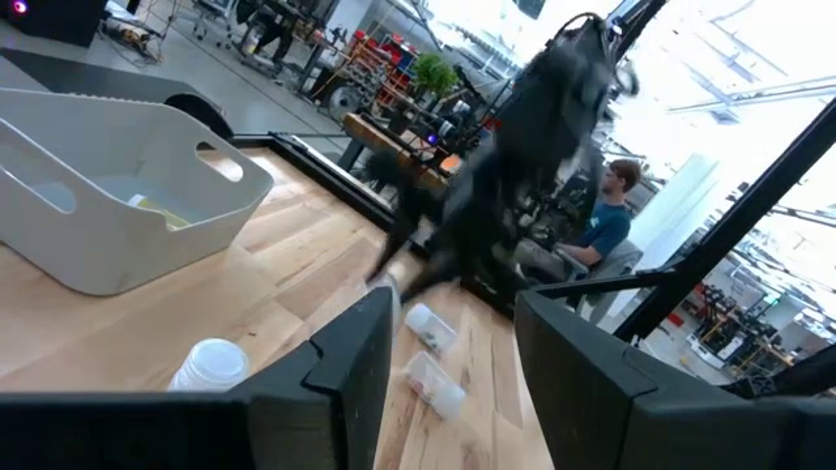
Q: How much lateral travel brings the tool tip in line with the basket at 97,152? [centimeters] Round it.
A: left 30 cm
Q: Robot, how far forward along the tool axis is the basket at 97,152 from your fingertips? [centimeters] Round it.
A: 28 cm
